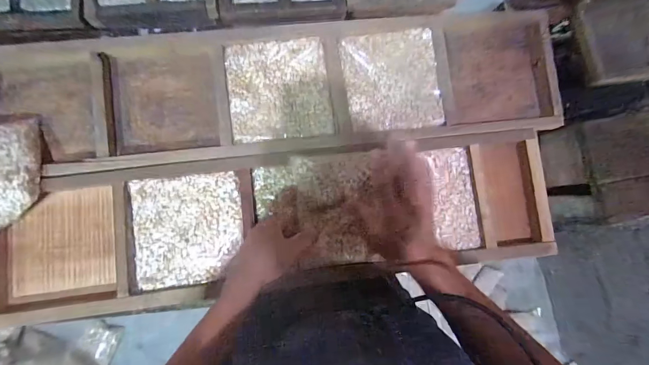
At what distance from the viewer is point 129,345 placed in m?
1.188

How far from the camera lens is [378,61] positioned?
572 mm

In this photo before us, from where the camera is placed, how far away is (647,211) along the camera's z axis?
1171 millimetres

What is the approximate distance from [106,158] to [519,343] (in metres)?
0.626

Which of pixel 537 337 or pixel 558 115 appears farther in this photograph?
pixel 537 337

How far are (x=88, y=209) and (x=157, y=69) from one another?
26.4cm

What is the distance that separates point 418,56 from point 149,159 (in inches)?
19.47

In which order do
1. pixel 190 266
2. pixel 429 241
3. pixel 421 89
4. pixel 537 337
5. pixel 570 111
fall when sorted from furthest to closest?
1. pixel 537 337
2. pixel 570 111
3. pixel 421 89
4. pixel 190 266
5. pixel 429 241

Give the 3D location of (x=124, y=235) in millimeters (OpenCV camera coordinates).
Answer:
(-313, 83, 504)

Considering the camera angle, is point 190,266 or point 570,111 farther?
point 570,111

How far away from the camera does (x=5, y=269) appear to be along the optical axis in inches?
19.75

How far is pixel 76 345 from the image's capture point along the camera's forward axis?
110.8 cm

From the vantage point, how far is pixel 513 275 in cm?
130.1

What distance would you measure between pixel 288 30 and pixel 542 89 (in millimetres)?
479

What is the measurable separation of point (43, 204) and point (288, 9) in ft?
1.801

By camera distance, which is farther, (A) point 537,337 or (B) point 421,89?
(A) point 537,337

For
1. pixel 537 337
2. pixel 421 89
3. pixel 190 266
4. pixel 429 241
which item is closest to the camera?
pixel 429 241

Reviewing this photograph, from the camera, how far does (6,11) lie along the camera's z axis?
56.5 centimetres

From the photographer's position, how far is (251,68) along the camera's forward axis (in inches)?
21.83

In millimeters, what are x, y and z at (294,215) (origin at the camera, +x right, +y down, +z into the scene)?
(-49, 54, 518)

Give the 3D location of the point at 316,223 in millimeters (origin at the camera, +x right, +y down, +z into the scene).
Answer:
(-12, 65, 513)

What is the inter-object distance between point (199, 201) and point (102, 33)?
36.0 cm

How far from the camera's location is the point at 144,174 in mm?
523
